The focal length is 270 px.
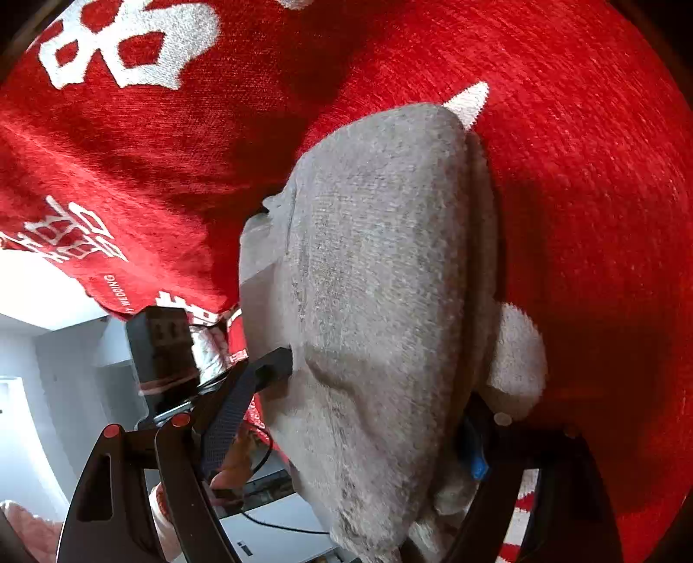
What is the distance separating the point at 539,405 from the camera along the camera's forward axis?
72 mm

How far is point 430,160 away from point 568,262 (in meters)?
0.057

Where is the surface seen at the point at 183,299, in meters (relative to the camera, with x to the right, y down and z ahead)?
(-0.427, 0.014, 0.644)

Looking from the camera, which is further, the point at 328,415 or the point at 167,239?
the point at 167,239

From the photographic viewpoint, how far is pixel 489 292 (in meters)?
0.081

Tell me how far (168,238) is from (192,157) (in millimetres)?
142

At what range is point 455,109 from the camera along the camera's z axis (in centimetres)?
8.7

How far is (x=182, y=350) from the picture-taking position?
21.4cm

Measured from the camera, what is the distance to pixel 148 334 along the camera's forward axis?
0.170 metres

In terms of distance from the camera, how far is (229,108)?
0.124 meters

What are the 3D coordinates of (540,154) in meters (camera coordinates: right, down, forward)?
(0.069, -0.048, 0.063)

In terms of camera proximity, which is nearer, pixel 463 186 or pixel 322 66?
pixel 463 186

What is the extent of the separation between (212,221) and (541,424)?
30.5 centimetres

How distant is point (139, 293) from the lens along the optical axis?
66.6 cm

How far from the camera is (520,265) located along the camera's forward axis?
7.8cm

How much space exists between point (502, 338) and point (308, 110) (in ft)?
0.568

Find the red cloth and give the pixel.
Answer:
(585,195)

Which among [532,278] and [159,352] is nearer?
[532,278]
